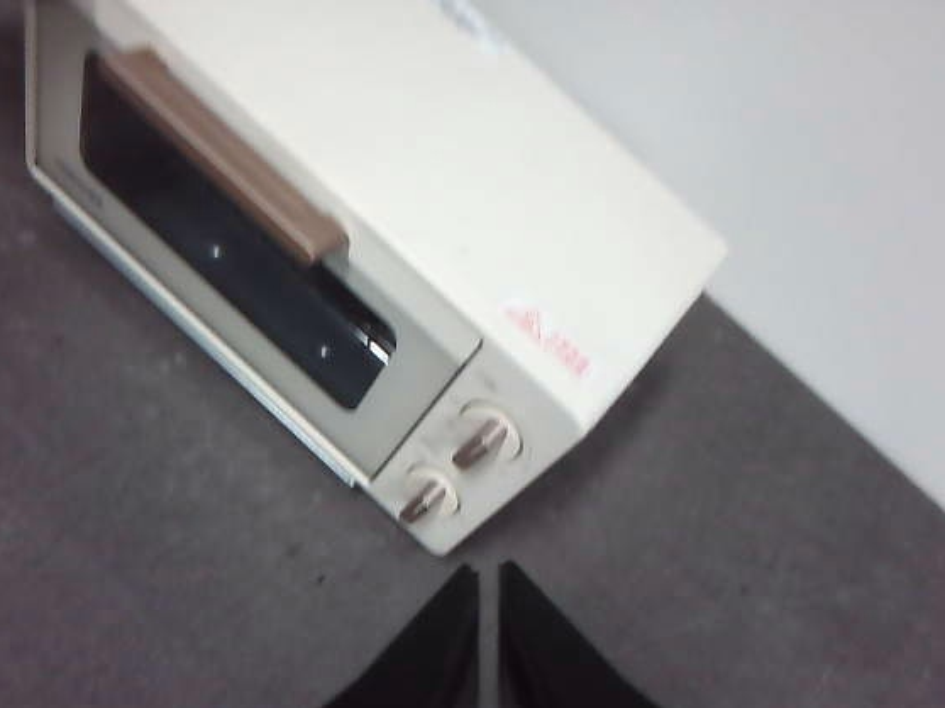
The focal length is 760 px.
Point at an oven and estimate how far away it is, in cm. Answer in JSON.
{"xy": [436, 185], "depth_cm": 37.9}
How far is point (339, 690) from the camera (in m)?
0.44
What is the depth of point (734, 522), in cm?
65.6
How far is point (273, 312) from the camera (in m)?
0.44
